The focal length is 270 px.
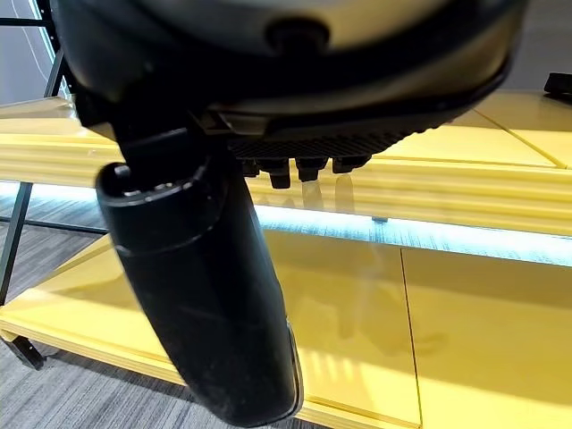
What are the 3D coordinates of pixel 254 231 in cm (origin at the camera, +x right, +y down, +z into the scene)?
(-0.8, 0.2, 7.2)

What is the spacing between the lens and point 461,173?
0.600 ft

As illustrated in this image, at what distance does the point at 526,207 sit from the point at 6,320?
89.0cm

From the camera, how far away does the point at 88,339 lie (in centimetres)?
53.0

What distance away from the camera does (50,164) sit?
0.28 m

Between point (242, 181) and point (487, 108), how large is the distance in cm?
41.0

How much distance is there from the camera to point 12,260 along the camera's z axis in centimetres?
64.7

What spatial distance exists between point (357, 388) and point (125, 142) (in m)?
0.49

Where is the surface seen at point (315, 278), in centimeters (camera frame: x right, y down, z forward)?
(7.2, 13.3, 65.0)

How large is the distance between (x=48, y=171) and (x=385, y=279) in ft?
2.06

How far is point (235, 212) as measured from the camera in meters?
0.07

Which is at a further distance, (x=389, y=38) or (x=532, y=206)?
(x=532, y=206)

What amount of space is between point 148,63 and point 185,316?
56mm

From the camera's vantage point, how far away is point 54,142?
27.0 cm

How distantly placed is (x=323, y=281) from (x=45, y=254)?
1.18 m

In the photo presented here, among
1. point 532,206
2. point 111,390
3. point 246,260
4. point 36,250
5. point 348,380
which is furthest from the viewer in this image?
point 36,250

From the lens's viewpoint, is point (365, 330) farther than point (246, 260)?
Yes

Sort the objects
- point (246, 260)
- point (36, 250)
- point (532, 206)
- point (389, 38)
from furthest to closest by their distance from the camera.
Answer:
point (36, 250)
point (532, 206)
point (246, 260)
point (389, 38)

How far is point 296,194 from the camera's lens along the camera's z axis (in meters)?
0.22

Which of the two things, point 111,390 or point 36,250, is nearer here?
point 111,390

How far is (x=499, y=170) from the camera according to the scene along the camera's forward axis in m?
0.18

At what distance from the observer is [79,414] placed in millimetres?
578

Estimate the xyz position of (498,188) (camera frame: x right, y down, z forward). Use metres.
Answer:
(0.143, -0.024, 0.181)
